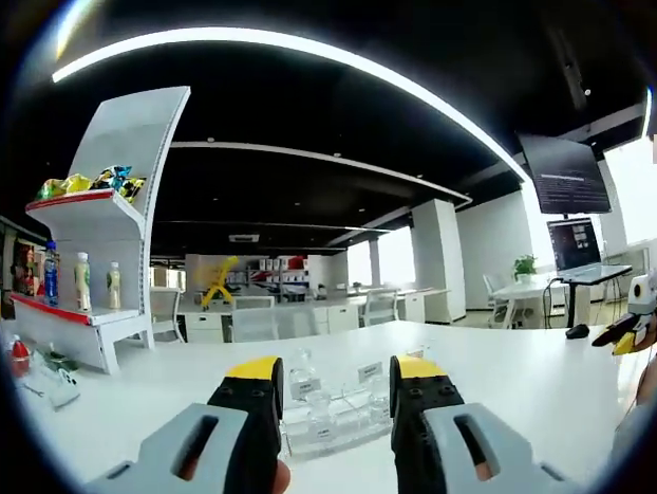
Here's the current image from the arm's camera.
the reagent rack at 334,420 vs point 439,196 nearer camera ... reagent rack at 334,420
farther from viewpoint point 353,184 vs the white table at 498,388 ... point 353,184
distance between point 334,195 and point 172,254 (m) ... 4.70
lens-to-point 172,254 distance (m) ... 5.14
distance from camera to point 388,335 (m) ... 0.96
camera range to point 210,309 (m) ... 2.24
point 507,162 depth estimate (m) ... 2.45
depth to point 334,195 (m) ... 4.21
